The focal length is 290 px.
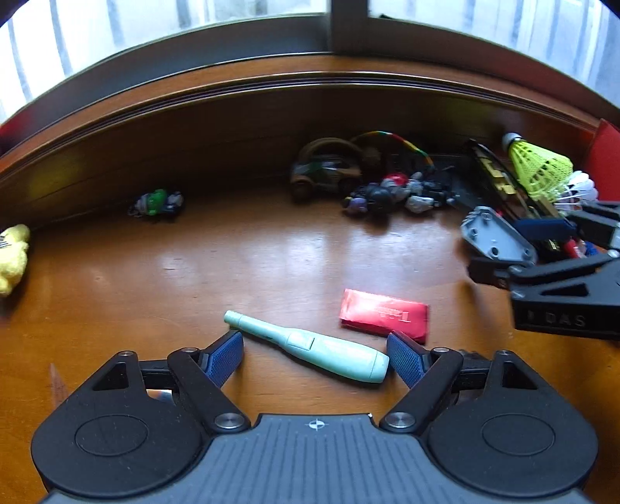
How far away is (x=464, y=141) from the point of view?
0.25 m

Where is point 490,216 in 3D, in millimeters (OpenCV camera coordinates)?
(143, -40, 207)

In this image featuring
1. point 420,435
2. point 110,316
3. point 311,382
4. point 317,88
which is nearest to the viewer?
point 420,435

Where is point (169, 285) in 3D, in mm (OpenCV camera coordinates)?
(-105, 15, 188)

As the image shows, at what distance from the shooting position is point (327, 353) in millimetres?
148

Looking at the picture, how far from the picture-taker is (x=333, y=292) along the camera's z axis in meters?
0.19

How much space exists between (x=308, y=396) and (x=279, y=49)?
347 millimetres

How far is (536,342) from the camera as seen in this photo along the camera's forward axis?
0.511 ft

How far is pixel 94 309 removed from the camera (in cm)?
17.4

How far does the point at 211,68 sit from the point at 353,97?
0.521ft

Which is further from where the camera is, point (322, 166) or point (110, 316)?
point (322, 166)

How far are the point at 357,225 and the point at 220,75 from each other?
0.604 feet

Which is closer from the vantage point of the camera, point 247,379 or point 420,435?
point 420,435

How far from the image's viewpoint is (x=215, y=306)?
0.18m

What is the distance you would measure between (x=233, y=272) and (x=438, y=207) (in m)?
0.18

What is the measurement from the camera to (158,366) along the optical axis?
3.43 inches

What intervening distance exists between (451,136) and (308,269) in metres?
0.20

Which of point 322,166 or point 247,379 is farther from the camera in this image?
point 322,166

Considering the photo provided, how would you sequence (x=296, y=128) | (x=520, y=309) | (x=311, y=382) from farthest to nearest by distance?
(x=296, y=128)
(x=311, y=382)
(x=520, y=309)

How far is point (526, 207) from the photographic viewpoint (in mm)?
207

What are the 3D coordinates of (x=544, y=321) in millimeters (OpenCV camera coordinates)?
(105, 26, 102)

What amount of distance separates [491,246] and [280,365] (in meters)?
0.18

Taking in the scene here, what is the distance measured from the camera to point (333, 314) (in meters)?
0.18
